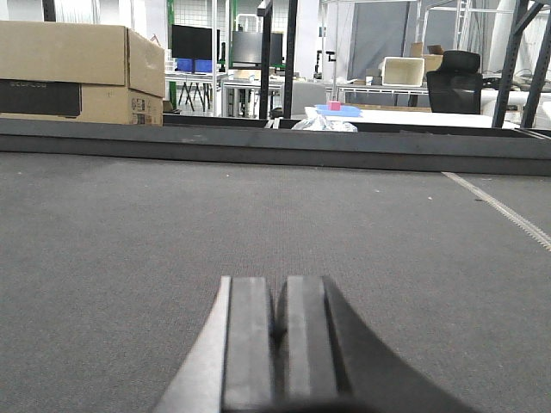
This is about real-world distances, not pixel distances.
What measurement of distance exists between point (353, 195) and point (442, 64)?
7.289 ft

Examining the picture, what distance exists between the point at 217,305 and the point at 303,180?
0.75 m

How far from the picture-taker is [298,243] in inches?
22.21

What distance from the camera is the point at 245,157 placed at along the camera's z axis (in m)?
0.96

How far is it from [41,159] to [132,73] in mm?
269

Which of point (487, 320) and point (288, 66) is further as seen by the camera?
point (288, 66)

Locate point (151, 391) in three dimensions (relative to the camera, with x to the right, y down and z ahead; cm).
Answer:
(-8.9, 14.4, 31.0)

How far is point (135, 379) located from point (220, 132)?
2.274ft

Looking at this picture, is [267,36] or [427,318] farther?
[267,36]

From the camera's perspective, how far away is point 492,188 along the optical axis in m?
0.84

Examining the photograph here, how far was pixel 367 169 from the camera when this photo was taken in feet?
3.12

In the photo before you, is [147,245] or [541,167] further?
[541,167]

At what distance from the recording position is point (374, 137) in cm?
93.7

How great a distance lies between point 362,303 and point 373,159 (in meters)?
0.56

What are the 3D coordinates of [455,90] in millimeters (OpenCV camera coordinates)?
(1111, -628, 2645)

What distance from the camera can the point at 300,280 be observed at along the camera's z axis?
4.26 inches

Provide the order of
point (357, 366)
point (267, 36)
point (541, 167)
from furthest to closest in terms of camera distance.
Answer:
point (267, 36) > point (541, 167) > point (357, 366)

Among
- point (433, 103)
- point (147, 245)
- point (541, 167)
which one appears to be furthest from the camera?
point (433, 103)

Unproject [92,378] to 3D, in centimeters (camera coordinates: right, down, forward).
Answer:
(-13.6, 13.9, 32.1)

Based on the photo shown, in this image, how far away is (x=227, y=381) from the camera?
78 mm

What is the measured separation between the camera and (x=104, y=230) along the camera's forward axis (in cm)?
58.0

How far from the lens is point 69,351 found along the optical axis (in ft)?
1.14

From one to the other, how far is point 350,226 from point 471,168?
47.1 centimetres
